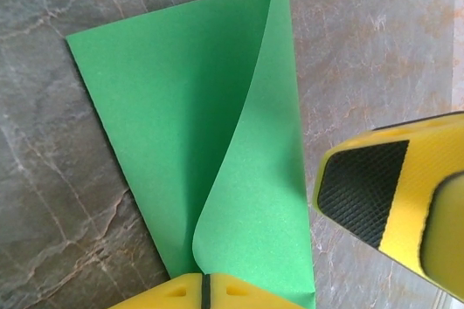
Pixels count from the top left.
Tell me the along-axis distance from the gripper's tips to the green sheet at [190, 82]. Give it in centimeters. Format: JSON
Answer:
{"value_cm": 1.7}
